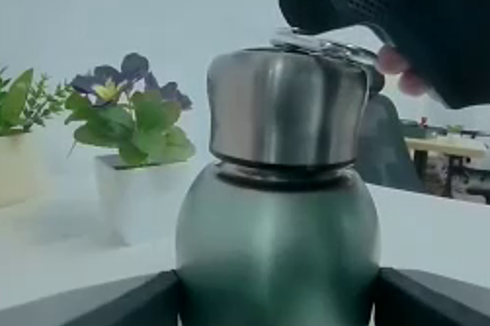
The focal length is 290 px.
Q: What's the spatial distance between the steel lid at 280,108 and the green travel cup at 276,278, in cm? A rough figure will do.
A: ~4 cm
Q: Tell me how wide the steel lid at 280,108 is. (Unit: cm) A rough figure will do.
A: The steel lid at 280,108: about 3 cm.
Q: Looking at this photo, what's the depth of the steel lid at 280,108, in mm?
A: About 70 mm from the camera.
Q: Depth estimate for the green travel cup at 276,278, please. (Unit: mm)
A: 67 mm or so.
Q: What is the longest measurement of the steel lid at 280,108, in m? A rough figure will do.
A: Best guess, 0.04 m.
